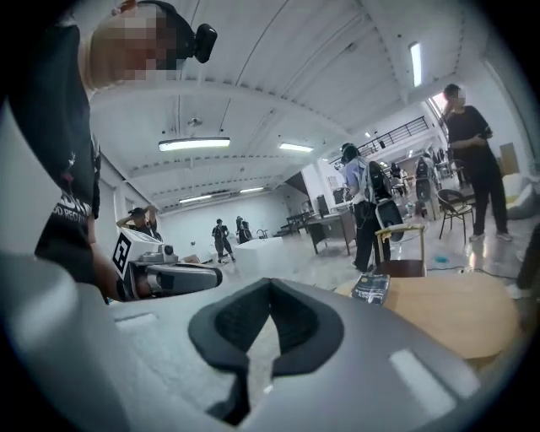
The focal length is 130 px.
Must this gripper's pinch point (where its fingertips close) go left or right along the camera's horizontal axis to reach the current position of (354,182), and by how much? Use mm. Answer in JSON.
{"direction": "right", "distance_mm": 978}

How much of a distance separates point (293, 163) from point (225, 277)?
4.327 metres

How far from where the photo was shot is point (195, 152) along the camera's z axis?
244.8 centimetres

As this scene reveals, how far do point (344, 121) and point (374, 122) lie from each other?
3.160 feet

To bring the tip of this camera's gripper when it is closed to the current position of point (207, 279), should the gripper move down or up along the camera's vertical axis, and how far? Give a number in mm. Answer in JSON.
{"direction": "down", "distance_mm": 35}

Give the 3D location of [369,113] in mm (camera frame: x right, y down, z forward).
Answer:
(2709, -2807, 2412)

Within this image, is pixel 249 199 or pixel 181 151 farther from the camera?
pixel 249 199

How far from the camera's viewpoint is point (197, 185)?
4.064 meters

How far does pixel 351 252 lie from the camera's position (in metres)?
2.116

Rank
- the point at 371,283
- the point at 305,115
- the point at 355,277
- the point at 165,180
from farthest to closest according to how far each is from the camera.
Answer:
the point at 165,180
the point at 305,115
the point at 355,277
the point at 371,283

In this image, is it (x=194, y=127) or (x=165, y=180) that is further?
(x=165, y=180)

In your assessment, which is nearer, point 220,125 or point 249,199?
point 220,125

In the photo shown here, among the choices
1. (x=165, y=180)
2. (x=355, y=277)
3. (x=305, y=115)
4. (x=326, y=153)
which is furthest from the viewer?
(x=326, y=153)

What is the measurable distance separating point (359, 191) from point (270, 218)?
12.333 ft

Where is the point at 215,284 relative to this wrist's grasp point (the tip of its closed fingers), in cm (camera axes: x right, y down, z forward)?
(-6.9, 4.3, 4.8)

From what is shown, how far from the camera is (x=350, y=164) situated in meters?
1.309

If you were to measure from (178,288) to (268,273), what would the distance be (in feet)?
8.536

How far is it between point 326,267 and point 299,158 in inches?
159.16

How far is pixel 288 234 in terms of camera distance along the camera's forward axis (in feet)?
16.403

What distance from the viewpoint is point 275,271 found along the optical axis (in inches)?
98.73

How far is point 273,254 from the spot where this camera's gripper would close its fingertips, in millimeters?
2773

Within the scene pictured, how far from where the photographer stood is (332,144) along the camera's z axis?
375.6cm

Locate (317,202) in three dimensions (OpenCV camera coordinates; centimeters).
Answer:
(182.6, -50.7, 479.0)

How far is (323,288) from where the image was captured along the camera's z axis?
4.801 feet

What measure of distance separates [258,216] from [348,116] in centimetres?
427.4

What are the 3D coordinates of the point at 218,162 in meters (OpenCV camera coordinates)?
(-1.387, -1.382, 3.058)

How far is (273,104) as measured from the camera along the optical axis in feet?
5.517
